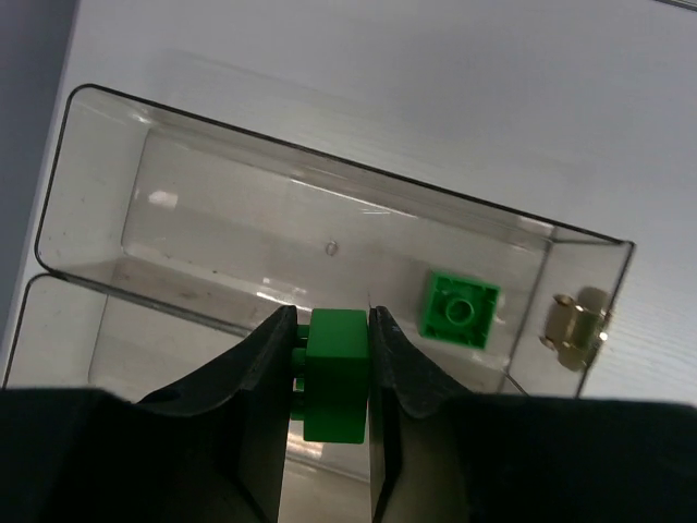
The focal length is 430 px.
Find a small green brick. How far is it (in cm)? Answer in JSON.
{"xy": [461, 304], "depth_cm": 20.8}
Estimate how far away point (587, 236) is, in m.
0.217
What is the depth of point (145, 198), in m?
0.231
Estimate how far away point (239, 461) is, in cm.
7.0
